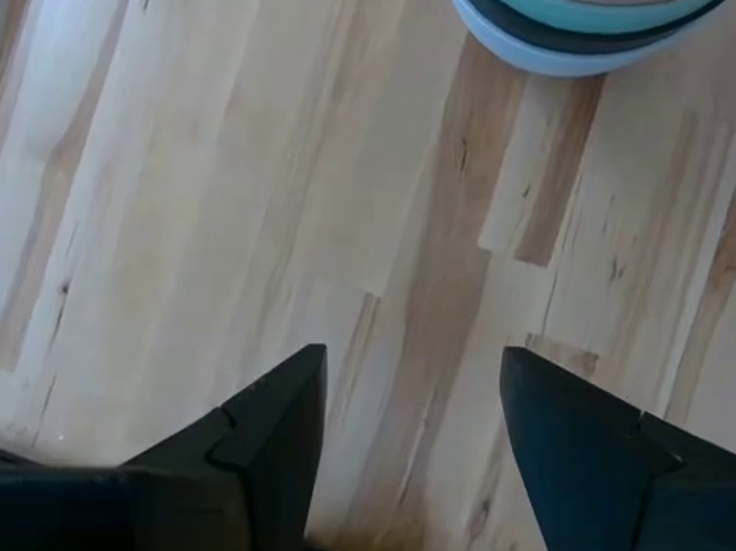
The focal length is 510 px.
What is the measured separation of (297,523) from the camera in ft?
0.271

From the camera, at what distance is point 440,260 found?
0.313 metres

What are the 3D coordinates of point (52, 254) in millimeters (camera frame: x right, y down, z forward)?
(-213, -14, 346)

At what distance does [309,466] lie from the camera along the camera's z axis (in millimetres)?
90

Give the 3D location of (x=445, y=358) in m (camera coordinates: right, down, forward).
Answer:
(0.047, 0.051, 0.311)

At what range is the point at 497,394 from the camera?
306 mm

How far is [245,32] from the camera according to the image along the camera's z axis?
335 millimetres

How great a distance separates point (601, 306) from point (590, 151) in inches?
3.66

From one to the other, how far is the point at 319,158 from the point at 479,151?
0.100m

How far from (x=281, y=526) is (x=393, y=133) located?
0.276m

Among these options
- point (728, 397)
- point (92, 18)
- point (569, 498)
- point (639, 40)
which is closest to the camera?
point (569, 498)

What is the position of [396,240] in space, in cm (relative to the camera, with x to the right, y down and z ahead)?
(1.8, -2.2, 31.7)

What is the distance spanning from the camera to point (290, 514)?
0.081m

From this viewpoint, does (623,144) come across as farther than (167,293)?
No

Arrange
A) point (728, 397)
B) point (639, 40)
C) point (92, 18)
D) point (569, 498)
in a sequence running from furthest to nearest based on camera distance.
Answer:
point (92, 18), point (728, 397), point (639, 40), point (569, 498)

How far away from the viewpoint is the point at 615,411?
7.2 cm

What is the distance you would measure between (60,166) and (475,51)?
11.17 inches

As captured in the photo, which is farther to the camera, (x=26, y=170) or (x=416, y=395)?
(x=26, y=170)

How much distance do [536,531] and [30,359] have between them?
1.135ft

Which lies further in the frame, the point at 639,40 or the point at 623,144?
the point at 623,144

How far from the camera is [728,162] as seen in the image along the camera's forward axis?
29.4cm

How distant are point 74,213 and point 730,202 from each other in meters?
0.413

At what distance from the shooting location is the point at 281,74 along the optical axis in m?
0.330
